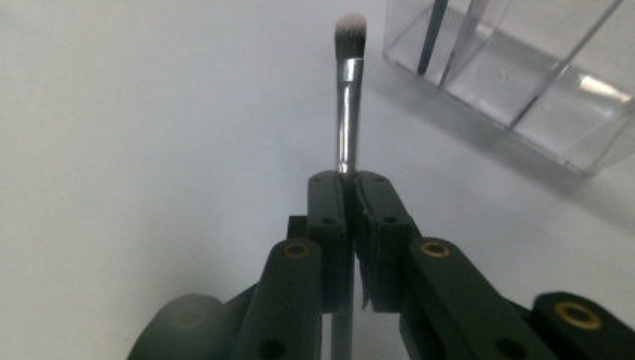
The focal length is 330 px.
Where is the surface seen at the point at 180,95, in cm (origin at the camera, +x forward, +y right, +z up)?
(19.6, -8.3, 5.1)

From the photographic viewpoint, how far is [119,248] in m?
0.162

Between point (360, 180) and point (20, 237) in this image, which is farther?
point (20, 237)

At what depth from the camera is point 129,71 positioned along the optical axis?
0.208m

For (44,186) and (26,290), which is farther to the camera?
(44,186)

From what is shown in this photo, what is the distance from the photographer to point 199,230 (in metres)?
0.161

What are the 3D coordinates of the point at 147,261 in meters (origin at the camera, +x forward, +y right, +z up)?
(0.158, -0.083, -0.040)

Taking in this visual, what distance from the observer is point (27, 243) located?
0.169m

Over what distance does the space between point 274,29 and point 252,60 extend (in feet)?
0.092

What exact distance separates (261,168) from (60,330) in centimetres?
11.9

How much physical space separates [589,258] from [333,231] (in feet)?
0.423

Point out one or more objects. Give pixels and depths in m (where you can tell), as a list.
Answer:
- brush (348,90): 0.084 m
- clear organizer (526,83)

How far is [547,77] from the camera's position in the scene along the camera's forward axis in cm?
13.4

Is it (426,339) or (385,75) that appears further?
(385,75)

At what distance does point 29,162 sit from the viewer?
18.9cm

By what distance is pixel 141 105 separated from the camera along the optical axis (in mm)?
196

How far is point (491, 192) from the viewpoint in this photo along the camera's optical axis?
0.501 ft

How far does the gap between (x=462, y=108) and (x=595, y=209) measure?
0.245 ft
